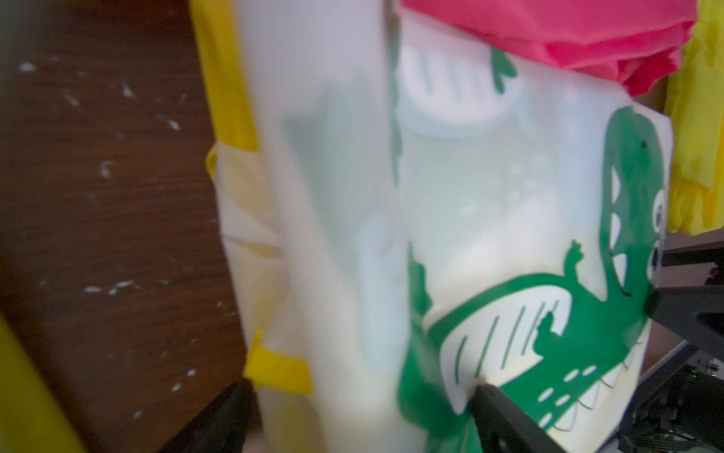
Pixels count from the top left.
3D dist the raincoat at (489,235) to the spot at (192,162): 98 mm
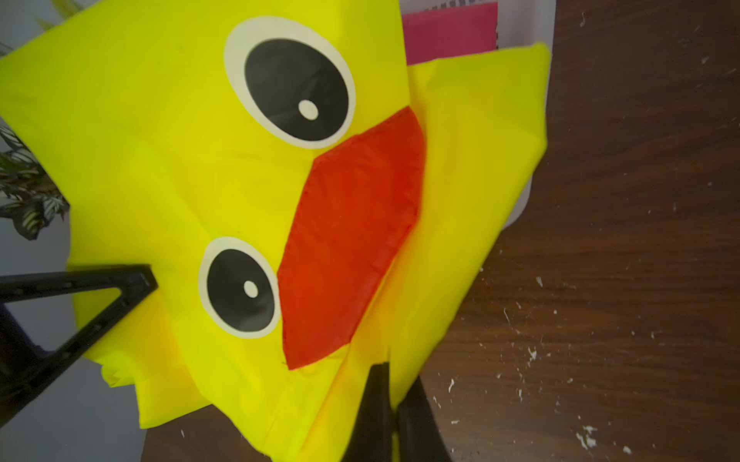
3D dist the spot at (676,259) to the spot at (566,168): 113 mm
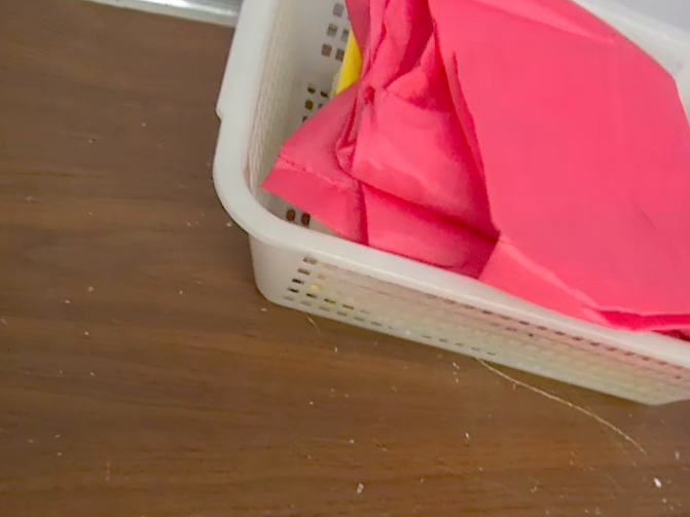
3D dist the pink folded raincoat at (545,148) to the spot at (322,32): 200 mm
